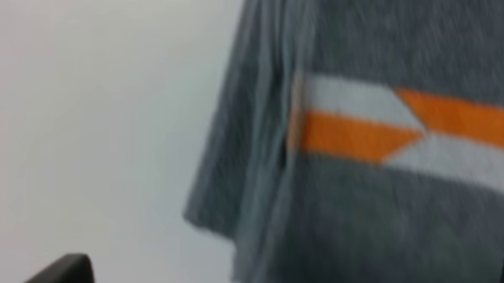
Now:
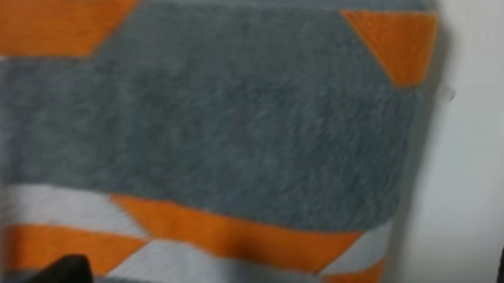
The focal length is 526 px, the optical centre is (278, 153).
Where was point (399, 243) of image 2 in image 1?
out of view
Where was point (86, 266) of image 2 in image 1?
on the gripper
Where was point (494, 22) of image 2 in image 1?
out of view
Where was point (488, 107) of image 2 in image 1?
out of view
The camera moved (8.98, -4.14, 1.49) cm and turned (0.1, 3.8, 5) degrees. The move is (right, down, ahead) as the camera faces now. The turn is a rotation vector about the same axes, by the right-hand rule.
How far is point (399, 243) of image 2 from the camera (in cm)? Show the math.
Same point in image 1: out of view, so can't triangulate
Depth by eye ≈ 21.7 cm
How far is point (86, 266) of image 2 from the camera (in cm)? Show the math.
Same point in image 1: it moves with the camera, so can't triangulate
Depth by eye ≈ 11.9 cm
